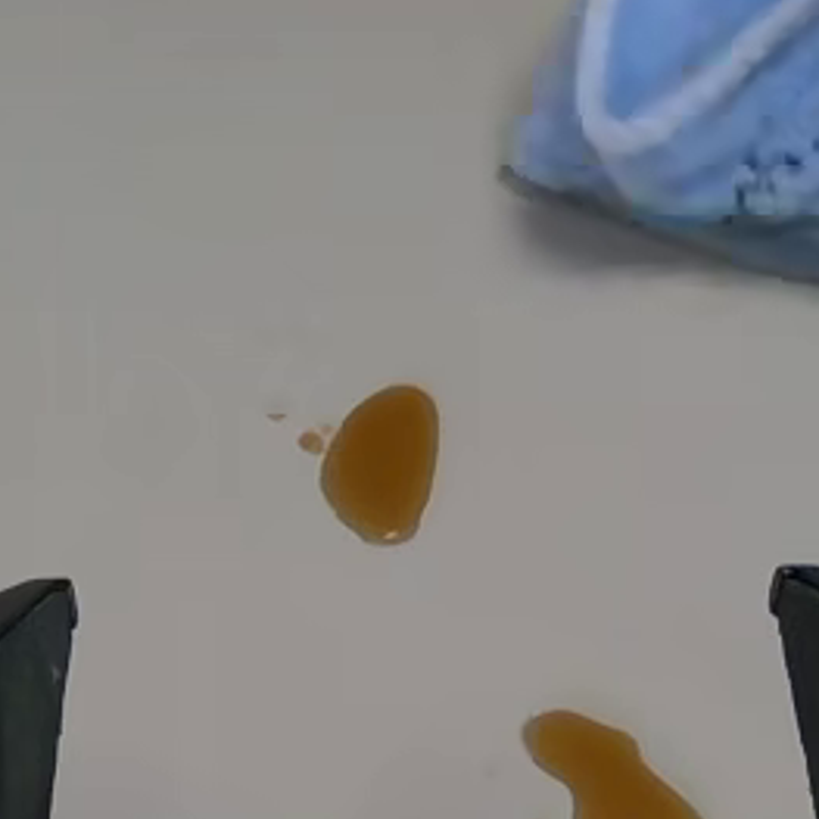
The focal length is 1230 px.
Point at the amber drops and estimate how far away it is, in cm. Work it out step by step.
Pixel: (378, 462)
Endpoints: (322, 463), (434, 463)
Span in pixels = 434 − 322 = 112 px
Actual span ≈ 3.0 cm
Depth = focal length × actual span ÷ span in pixels = 1230 × 3.0 ÷ 112 = 32.9 cm
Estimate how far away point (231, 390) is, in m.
0.351
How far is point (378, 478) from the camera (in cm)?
32.9
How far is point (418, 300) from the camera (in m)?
0.379
